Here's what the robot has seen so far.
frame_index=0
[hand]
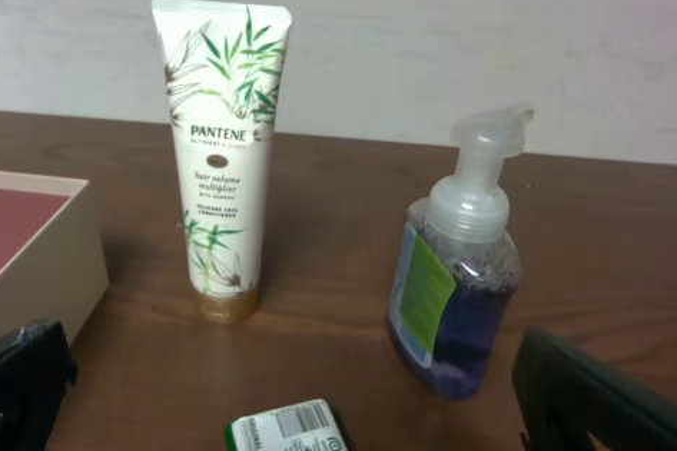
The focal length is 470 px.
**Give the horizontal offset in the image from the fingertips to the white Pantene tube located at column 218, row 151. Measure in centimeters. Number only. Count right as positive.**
-3.9

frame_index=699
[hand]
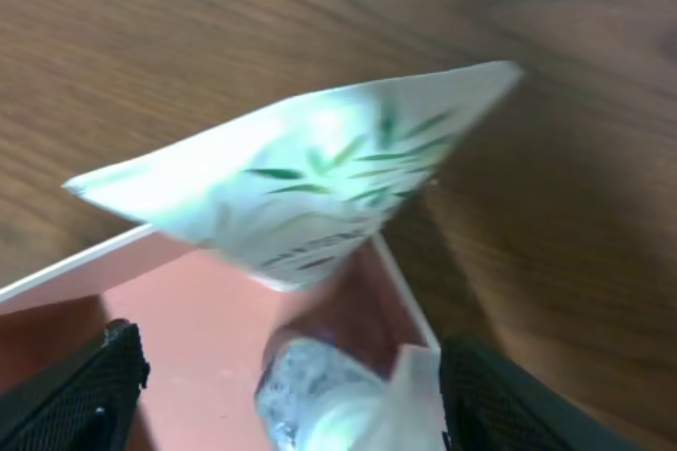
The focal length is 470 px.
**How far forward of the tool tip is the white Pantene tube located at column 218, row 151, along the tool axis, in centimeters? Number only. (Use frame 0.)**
18.1

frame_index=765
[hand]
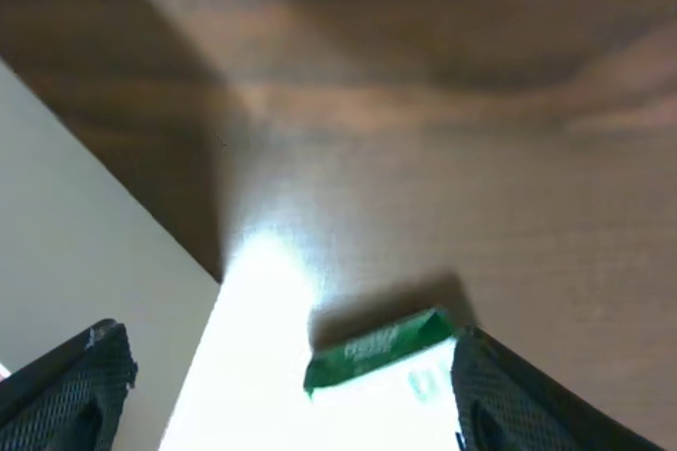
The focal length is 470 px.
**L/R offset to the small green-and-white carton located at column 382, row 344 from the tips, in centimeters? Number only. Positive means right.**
3.5

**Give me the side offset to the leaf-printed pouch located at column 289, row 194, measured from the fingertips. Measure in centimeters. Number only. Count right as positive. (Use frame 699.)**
0.1

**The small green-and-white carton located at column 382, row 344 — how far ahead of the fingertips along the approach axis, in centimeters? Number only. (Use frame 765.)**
5.6

